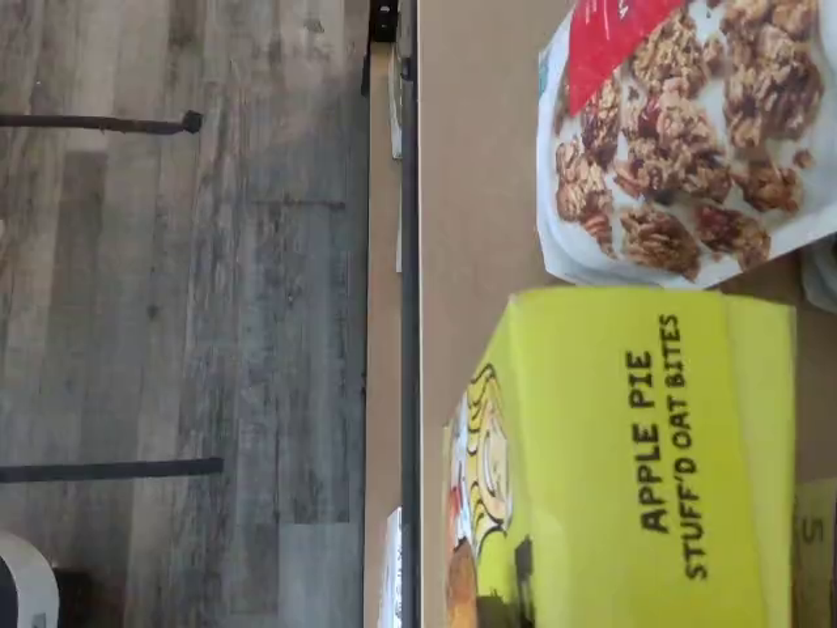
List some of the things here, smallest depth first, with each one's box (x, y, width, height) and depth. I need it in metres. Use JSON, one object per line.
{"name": "white granola bag", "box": [536, 0, 301, 288], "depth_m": 0.216}
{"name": "white granola bag", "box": [378, 506, 23, 122], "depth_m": 0.742}
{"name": "white granola bag", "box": [388, 44, 15, 116], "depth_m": 0.990}

